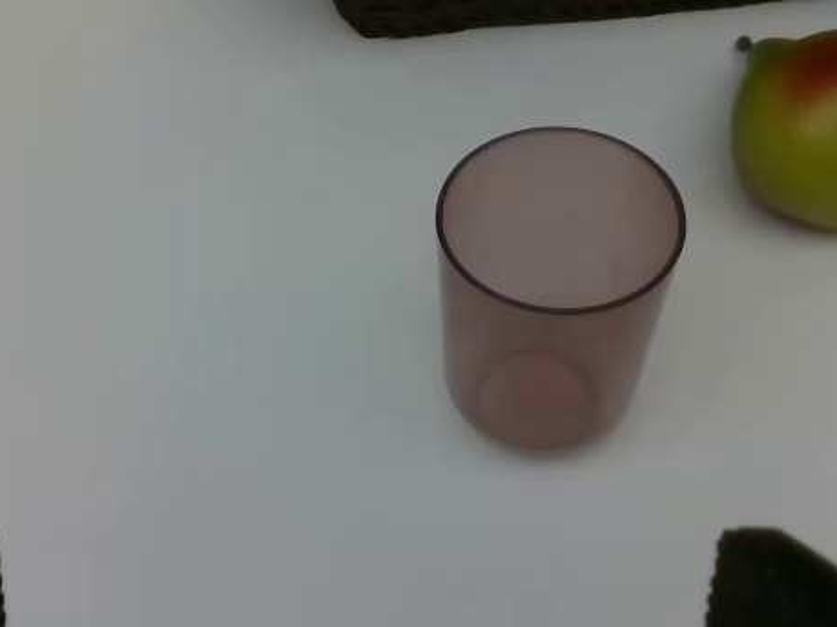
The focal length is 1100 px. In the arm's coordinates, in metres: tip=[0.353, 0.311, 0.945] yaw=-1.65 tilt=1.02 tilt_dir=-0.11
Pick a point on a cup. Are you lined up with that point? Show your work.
Cup: at (557, 294)
Spot straight below the gripper: below the picture
Gap right in the picture: about 0.087 m
Gap up in the picture: about 0.173 m
Picture right, in the arm's axes = (cos(yaw), sin(yaw)) = (cos(-1.65), sin(-1.65)) = (-0.079, -0.997)
Picture up, in the arm's axes = (-sin(yaw), cos(yaw)) = (0.997, -0.079)
Move = gap right * picture right + gap up * picture up = 0.087 * (-0.079, -0.997) + 0.173 * (0.997, -0.079) = (0.166, -0.100) m
Target = tip + move = (0.353, 0.311) + (0.166, -0.100) = (0.519, 0.211) m
Length of the move = sqrt(0.166^2 + (-0.100)^2) = 0.194 m
Lined up (within 0.02 m)? 0.194 >= 0.02, so no
